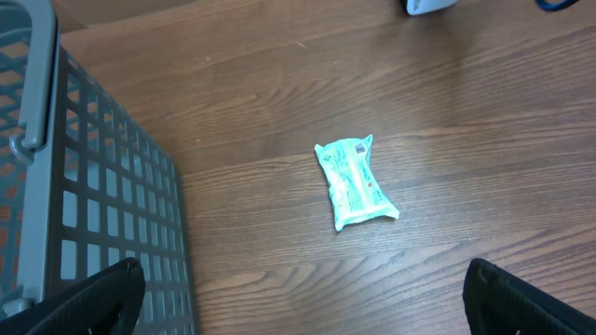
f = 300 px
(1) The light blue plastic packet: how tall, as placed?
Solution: 0.031 m
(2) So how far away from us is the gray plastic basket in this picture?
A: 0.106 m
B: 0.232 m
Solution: B
